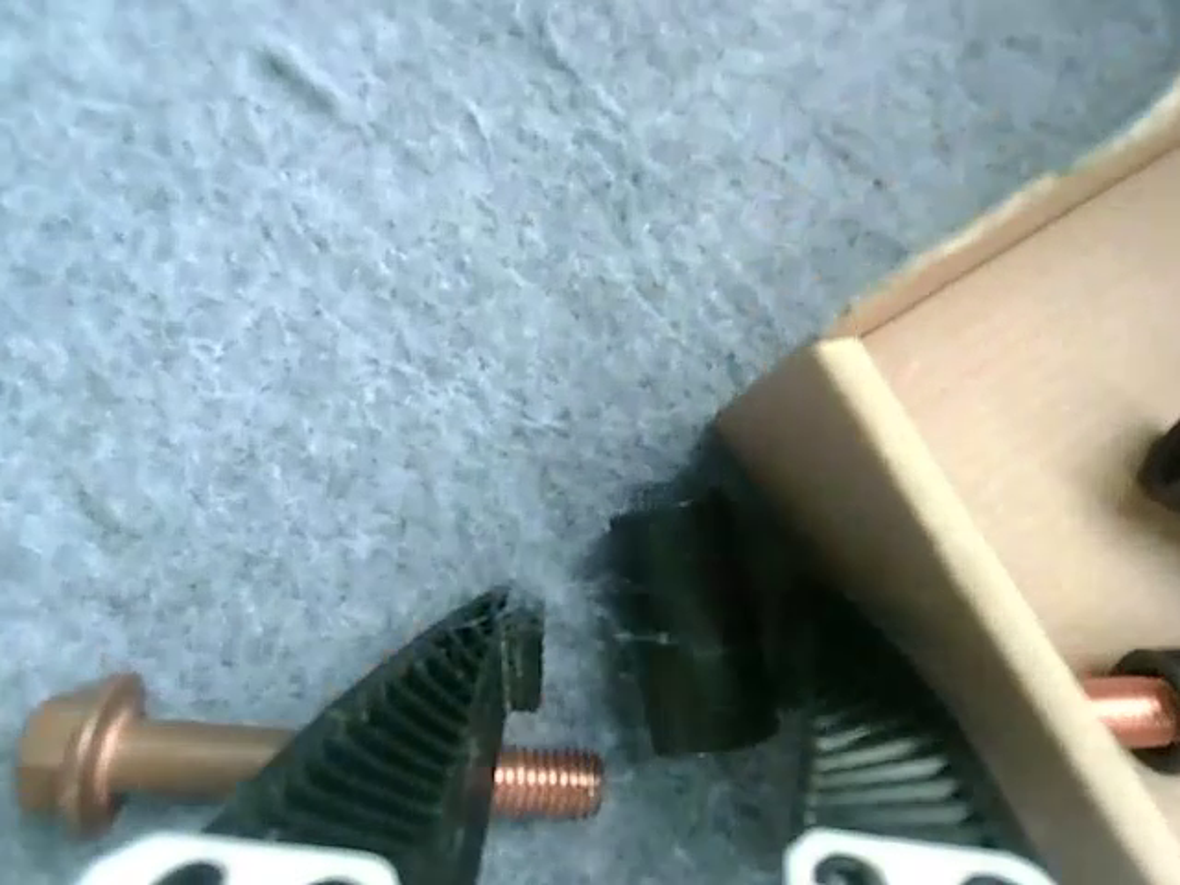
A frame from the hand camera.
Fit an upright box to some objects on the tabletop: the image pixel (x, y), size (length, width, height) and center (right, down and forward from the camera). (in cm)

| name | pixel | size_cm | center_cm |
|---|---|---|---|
| black cylinder | [686, 607] | [3.3, 1.8, 1.6] | [1.4, 2.6, 11.8] |

